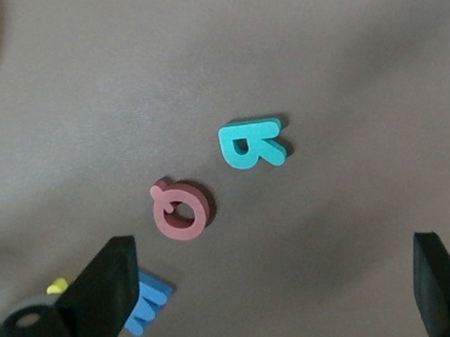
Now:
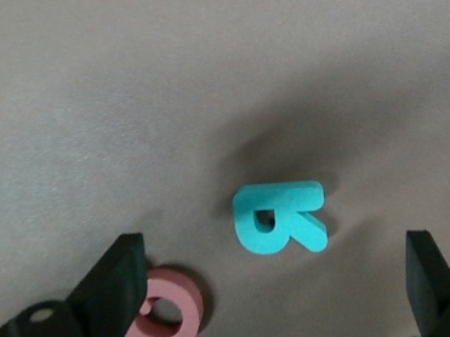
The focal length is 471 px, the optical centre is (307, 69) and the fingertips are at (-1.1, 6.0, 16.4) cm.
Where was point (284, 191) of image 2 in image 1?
[252, 125]
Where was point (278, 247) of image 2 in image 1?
[252, 164]
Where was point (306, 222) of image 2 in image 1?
[269, 146]
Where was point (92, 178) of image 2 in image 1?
[126, 125]
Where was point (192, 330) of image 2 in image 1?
[201, 224]
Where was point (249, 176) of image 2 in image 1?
[230, 116]
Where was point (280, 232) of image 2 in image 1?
[252, 153]
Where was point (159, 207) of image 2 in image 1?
[172, 142]
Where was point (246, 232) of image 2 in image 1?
[230, 155]
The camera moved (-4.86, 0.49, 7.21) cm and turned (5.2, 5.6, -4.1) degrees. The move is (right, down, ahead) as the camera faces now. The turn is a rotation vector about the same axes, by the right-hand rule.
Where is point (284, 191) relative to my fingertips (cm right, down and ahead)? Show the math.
In image 1: (252, 125)
Lens distortion: small
With the camera's turn undone = (252, 125) rotated by (-5.2, -5.6, 4.1) degrees = (198, 164)
Disparity in x = 198 − 284 = -86 px
Pixels from centre = 198 − 307 = -109 px
Depth = (focal length × move right − pixels from centre × move ahead) / disparity = (471 × (-4.86) − (-109) × 7.21) / (-86) = (-2289.06 − (-785.89)) / (-86) = -1503.17 / (-86) = 17.5 cm
Right of the camera = (x − centre x) × depth / focal length = (284 − 307) × 17.5 / 471 = -0.9 cm
Down from the camera = (y − centre y) × depth / focal length = (191 − 69) × 17.5 / 471 = 4.5 cm
From the fingertips = (right, down, depth) − fingertips = (-0.9, 4.5, 17.5) − (-1.1, 6.0, 16.4) = (0.2, -1.5, 1.1) cm
Would closing now pinch that exact spot? maybe
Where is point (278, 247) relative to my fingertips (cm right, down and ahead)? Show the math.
In image 1: (252, 164)
Lens distortion: small
With the camera's turn undone = (252, 164) rotated by (-5.2, -5.6, 4.1) degrees = (194, 205)
Disparity in x = 194 − 278 = -84 px
Pixels from centre = 194 − 307 = -113 px
Depth = (focal length × move right − pixels from centre × move ahead) / disparity = (471 × (-4.86) − (-113) × 7.21) / (-84) = (-2289.06 − (-814.73)) / (-84) = -1474.33 / (-84) = 17.6 cm
Right of the camera = (x − centre x) × depth / focal length = (278 − 307) × 17.6 / 471 = -1.1 cm
Down from the camera = (y − centre y) × depth / focal length = (247 − 69) × 17.6 / 471 = 6.7 cm
From the fingertips = (right, down, depth) − fingertips = (-1.1, 6.7, 17.6) − (-1.1, 6.0, 16.4) = (0.0, 0.7, 1.2) cm
Would closing now pinch that exact spot? maybe
